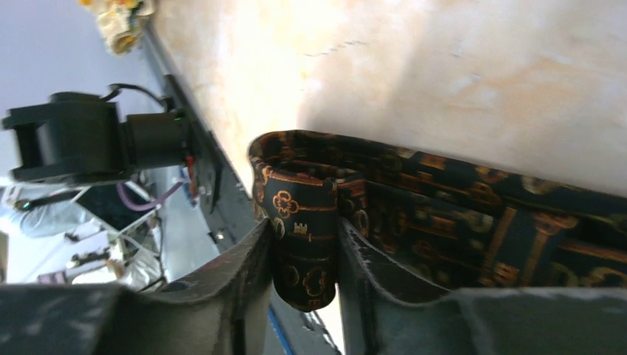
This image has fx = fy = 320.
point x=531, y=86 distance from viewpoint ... 8.9 cm
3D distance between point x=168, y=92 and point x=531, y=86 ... 42.0 cm
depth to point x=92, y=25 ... 52.0 cm
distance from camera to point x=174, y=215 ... 55.9 cm
